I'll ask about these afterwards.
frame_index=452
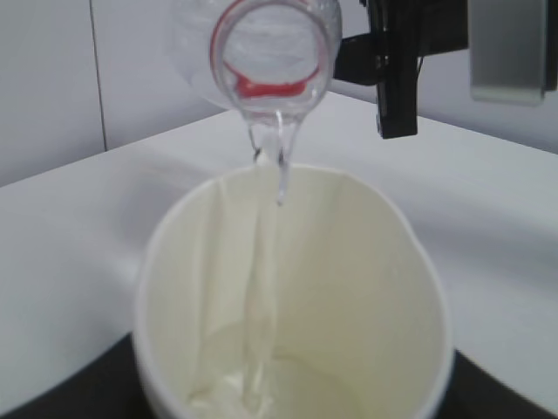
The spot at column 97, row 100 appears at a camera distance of 40.1cm.
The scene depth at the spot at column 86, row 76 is 38.2cm.
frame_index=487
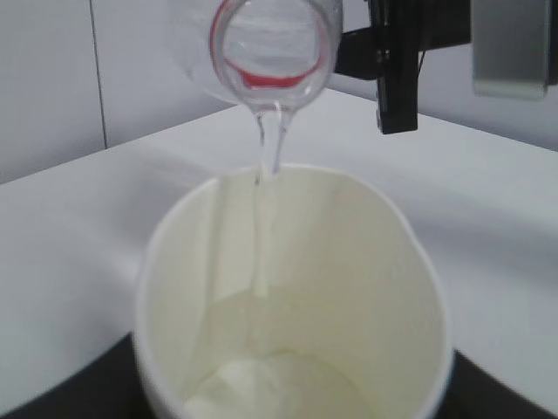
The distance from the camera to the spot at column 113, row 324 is 22.8cm.
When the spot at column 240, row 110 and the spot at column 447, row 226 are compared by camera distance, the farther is the spot at column 240, row 110.
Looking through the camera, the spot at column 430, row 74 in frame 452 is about 63.0cm away.
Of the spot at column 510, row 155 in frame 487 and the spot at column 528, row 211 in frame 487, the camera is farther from the spot at column 510, row 155 in frame 487.
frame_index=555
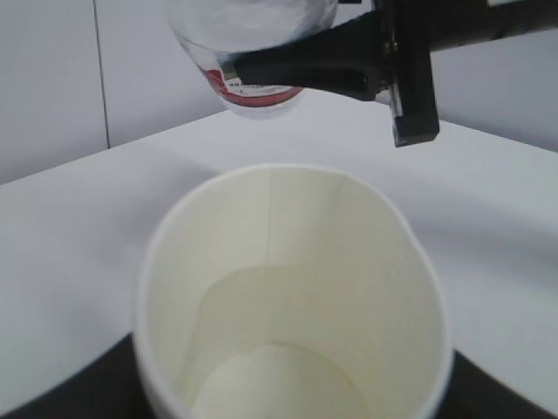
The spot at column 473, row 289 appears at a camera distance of 28.8cm.
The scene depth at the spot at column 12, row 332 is 21.7cm.
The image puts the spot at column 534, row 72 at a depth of 54.7cm.
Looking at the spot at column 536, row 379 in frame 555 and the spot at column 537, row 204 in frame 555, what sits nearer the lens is the spot at column 536, row 379 in frame 555.
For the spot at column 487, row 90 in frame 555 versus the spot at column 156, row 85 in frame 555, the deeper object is the spot at column 487, row 90 in frame 555.
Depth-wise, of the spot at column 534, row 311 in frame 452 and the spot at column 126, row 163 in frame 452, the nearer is the spot at column 534, row 311 in frame 452.
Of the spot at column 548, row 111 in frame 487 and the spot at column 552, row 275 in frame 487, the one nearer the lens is the spot at column 552, row 275 in frame 487.
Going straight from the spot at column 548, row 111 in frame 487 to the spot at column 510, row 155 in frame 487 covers 9.2cm.
